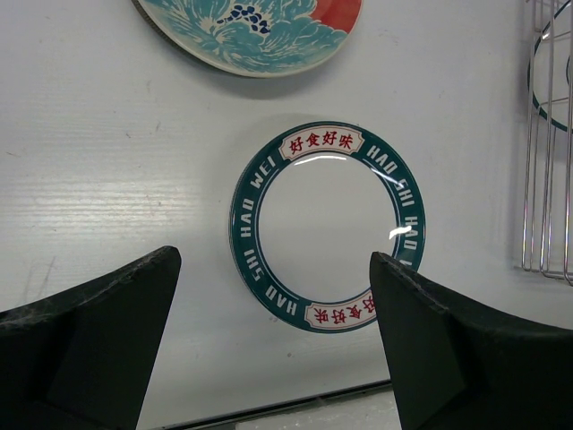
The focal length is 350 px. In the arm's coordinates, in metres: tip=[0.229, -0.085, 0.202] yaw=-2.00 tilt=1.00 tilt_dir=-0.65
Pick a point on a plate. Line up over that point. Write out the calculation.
Plate: pixel (327, 196)
Going straight down, the gripper lands at: (216, 250)
Offset right in the image ≈ 0.109 m
Offset up in the image ≈ 0.054 m
Image right, in the arm's axes = (cos(yaw), sin(yaw)) = (cos(-2.00), sin(-2.00)) = (-0.416, -0.909)
Image up, in the arm's axes = (-sin(yaw), cos(yaw)) = (0.909, -0.416)
Move = offset right * image right + offset up * image up = 0.109 * (-0.416, -0.909) + 0.054 * (0.909, -0.416) = (0.004, -0.122) m
New position = tip + move = (0.229, -0.085) + (0.004, -0.122) = (0.233, -0.207) m
Length of the move = sqrt(0.004^2 + (-0.122)^2) = 0.122 m
Lined up to begin with (within 0.02 m)? 0.122 >= 0.02, so no
